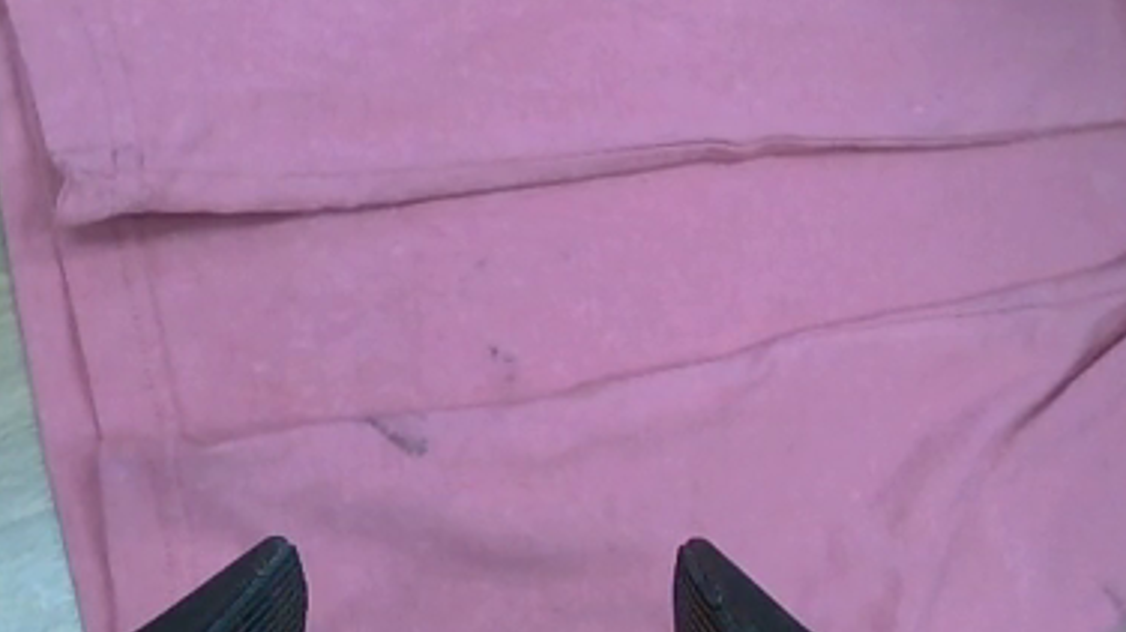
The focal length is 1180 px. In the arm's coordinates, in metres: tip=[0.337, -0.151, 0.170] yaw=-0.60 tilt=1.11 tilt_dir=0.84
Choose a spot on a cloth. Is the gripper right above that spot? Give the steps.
Cloth: pixel (953, 211)
Where the gripper would land: (351, 619)
Offset right in the picture ≈ 0.180 m
Offset up in the picture ≈ 0.126 m
Picture right, in the arm's axes = (cos(yaw), sin(yaw)) = (cos(-0.60), sin(-0.60)) = (0.825, -0.565)
Picture up, in the arm's axes = (-sin(yaw), cos(yaw)) = (0.565, 0.825)
Move = offset right × picture right + offset up × picture up = 0.180 × (0.825, -0.565) + 0.126 × (0.565, 0.825) = (0.220, 0.002) m
Target = tip + move = (0.337, -0.151) + (0.220, 0.002) = (0.557, -0.149) m
Length of the move = √(0.220² + 0.002²) = 0.220 m
Lined up (within 0.02 m)? 0.220 ≥ 0.02, so no
